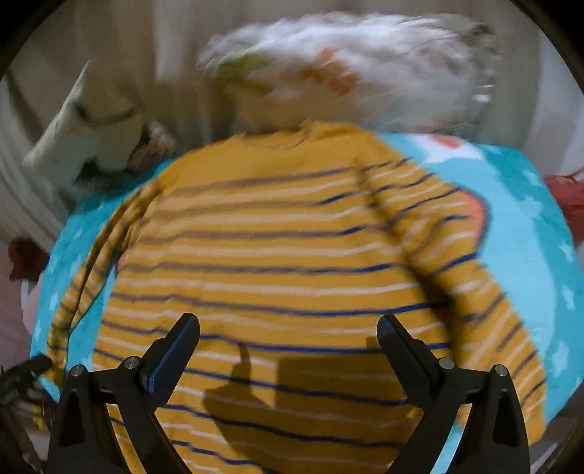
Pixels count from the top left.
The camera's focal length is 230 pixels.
Q: Find the real distance, not the image one, between the spot at pixel (308,318) and the spot at pixel (232,312).
A: 15.2 cm B: 7.6 cm
A: B
Q: Find the real distance, not the image one, between the spot at pixel (437,160) and the spot at pixel (314,433).
A: 40.7 cm B: 21.6 cm
A: A
Q: Find the real distance, not the image one, between the spot at pixel (120,243) and the spot at pixel (317,213).
A: 30.2 cm B: 15.8 cm
A: A
